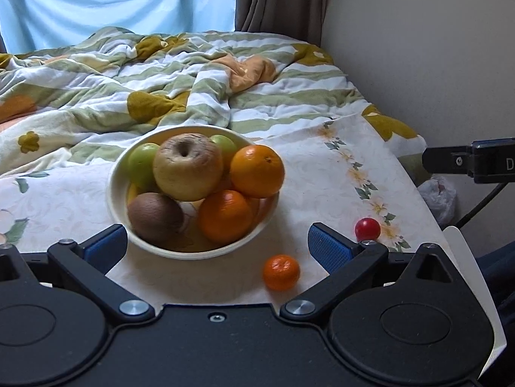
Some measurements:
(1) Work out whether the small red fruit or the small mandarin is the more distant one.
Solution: small red fruit
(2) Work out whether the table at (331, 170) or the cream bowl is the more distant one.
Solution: table
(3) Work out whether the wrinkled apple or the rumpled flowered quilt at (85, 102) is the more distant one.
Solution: rumpled flowered quilt
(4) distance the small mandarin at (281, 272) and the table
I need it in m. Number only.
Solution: 0.186
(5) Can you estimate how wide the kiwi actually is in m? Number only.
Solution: 0.052
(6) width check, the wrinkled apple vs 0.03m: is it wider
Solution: Yep.
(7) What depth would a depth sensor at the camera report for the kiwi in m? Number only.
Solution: 0.264
